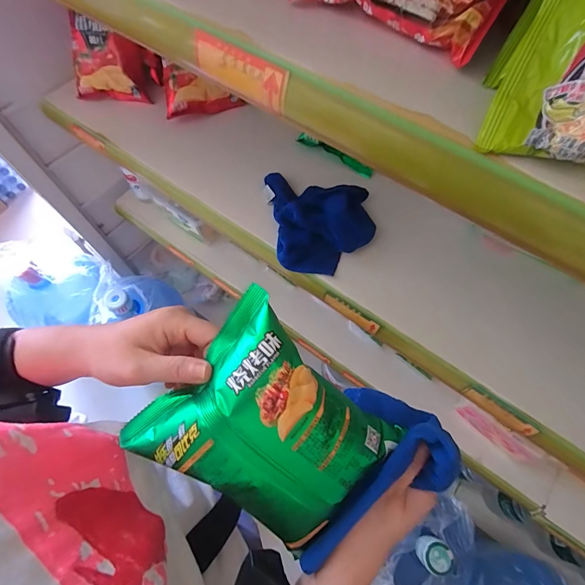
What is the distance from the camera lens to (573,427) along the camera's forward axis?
54.5 cm

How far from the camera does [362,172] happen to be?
0.58 m

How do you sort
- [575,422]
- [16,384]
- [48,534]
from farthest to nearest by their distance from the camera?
1. [575,422]
2. [16,384]
3. [48,534]

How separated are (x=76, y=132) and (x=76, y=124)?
1.6 centimetres

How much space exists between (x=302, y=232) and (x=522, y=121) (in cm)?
32.3

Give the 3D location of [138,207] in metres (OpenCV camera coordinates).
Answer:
(-0.390, -0.215, 0.887)

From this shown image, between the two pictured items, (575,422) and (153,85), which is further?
(153,85)

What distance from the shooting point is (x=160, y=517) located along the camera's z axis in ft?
0.84

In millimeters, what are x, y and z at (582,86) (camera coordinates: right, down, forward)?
(157, -112, 190)

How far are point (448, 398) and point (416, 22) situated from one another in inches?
25.12

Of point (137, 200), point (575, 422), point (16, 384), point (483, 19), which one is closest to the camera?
point (483, 19)

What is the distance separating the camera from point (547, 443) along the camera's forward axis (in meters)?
0.43

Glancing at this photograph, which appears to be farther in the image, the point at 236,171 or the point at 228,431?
the point at 236,171

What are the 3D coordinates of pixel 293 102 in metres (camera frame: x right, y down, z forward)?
(0.001, -0.149, 0.275)

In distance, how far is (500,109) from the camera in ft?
0.69

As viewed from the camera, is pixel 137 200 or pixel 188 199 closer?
pixel 188 199

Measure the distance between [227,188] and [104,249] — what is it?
0.55 m

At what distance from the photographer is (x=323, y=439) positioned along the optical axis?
22.7cm

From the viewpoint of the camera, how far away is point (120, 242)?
39.65 inches

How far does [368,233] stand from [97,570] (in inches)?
17.88

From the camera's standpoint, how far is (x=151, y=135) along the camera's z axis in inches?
25.18

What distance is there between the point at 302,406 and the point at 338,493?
0.07m

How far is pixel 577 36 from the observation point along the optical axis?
19.1 centimetres
